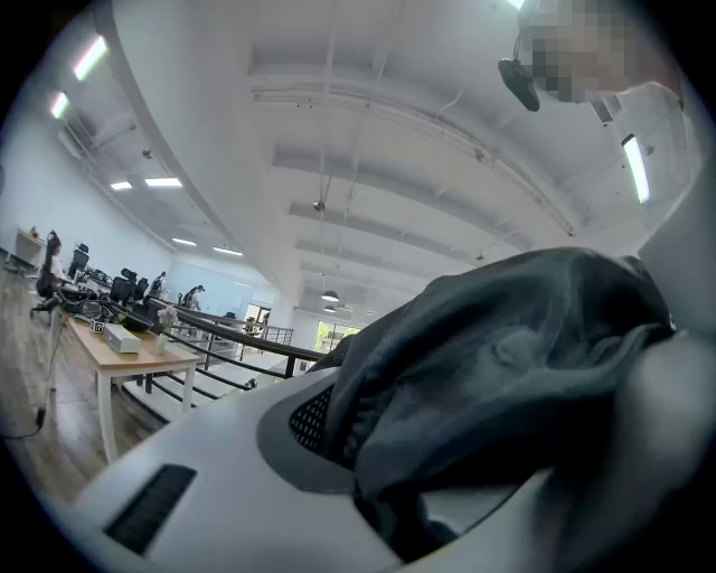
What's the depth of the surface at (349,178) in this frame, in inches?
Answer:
97.4 in
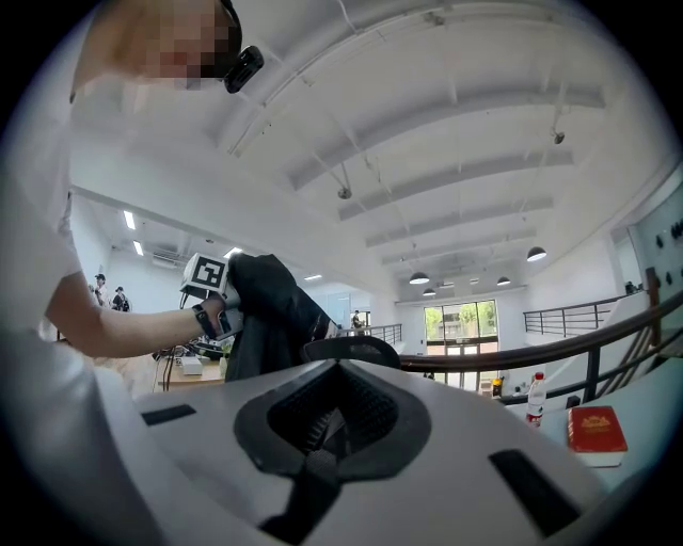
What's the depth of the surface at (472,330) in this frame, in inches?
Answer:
214.3 in
